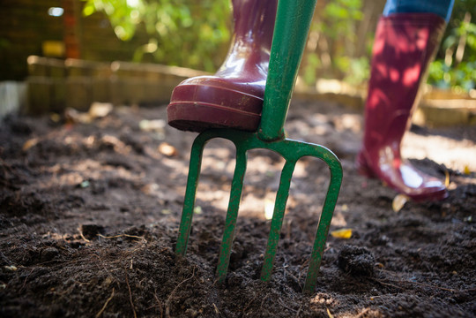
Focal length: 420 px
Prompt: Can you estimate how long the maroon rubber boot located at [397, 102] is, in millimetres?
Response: About 346 millimetres.

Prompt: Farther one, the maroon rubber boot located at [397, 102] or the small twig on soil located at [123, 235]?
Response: The maroon rubber boot.

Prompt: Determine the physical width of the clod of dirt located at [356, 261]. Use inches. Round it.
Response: About 2 inches.

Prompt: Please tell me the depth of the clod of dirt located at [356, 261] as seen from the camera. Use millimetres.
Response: About 544 millimetres.

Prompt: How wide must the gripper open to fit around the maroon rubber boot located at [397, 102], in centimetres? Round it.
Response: About 9 centimetres.

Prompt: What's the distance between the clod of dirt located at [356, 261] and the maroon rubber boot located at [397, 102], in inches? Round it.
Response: About 17 inches.

